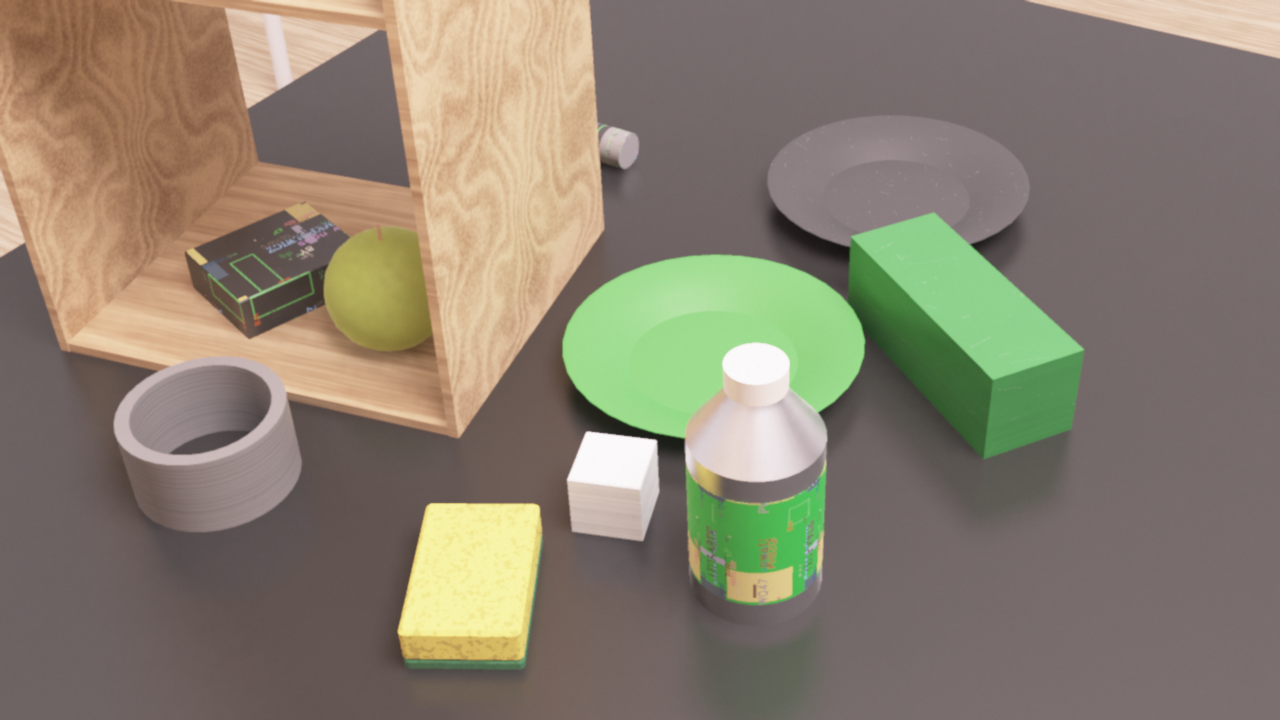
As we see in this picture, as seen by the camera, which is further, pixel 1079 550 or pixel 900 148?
pixel 900 148

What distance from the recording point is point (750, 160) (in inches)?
44.56

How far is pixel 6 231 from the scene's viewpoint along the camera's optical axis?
248.2 cm

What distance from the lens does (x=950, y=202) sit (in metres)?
1.071

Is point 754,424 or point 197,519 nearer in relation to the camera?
point 754,424

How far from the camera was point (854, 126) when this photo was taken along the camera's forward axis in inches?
44.52

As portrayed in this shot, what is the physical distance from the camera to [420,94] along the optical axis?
2.573 feet

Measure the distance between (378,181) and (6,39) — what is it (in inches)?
11.83

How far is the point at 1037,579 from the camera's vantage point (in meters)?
0.802

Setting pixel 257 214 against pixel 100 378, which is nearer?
pixel 100 378

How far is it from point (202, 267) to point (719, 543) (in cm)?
41.3

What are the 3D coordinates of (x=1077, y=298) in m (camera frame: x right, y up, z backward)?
(0.270, 0.038, -0.987)

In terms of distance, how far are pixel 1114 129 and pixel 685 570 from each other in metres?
0.530

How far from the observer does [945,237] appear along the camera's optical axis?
94.6 cm

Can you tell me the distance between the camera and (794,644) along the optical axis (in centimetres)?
77.5

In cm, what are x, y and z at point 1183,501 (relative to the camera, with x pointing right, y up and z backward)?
(28.6, -7.5, -84.2)

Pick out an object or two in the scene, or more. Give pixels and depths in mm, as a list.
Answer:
- block [964,334]: 872 mm
- plate [897,178]: 1097 mm

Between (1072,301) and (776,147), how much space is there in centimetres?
26.0
